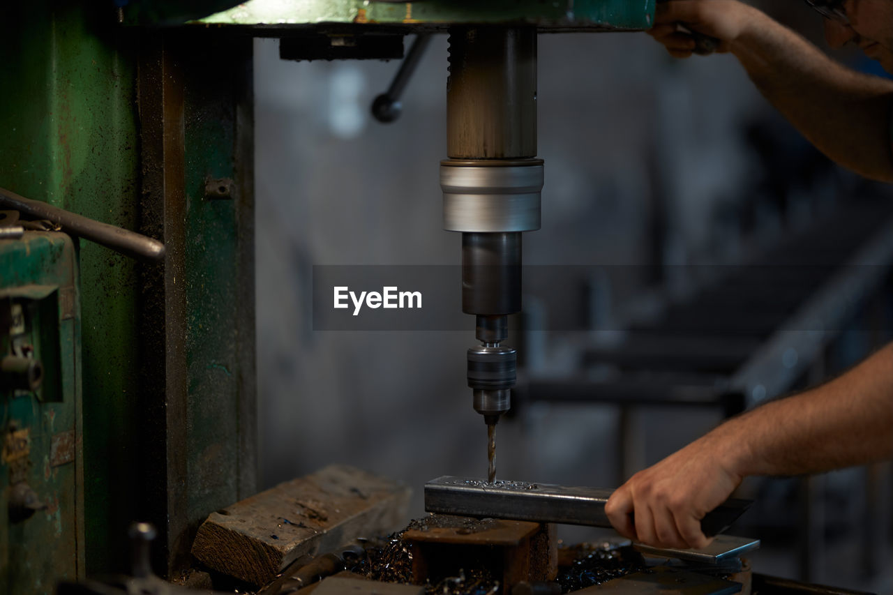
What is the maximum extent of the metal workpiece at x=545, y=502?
0.27 m
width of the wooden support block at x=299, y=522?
0.07 m
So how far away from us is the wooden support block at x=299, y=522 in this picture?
1.40 m
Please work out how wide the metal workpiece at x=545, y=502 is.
0.03 m
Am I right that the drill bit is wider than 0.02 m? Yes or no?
no
